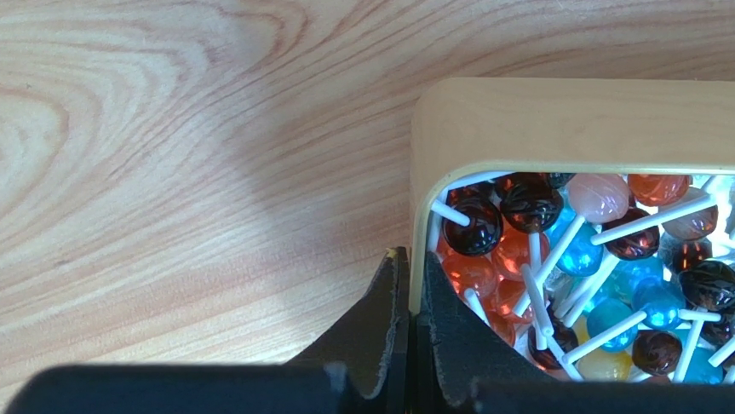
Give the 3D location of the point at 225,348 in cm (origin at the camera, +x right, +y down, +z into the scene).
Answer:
(-4.9, 4.9, 19.7)

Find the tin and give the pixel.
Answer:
(684,125)

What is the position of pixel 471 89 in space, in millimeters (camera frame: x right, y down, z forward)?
(27, -31, 142)

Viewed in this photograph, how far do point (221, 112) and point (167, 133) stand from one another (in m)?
0.02

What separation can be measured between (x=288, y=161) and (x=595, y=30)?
0.319 ft

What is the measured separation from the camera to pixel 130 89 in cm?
15.5

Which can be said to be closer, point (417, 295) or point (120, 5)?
point (417, 295)

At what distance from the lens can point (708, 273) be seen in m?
0.15

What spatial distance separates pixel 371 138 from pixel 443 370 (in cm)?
10.1

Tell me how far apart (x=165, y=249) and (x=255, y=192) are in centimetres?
3.5

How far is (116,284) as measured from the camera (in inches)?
7.20

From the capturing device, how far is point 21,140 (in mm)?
160

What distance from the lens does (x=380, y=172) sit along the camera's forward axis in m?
0.17

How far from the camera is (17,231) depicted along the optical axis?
0.17m

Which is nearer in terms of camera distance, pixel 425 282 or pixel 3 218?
pixel 425 282

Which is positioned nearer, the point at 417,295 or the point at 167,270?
the point at 417,295

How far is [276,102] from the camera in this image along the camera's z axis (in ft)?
0.52

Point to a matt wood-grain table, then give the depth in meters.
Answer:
(185, 74), 0.153 meters

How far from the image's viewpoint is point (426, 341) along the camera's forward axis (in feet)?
0.28
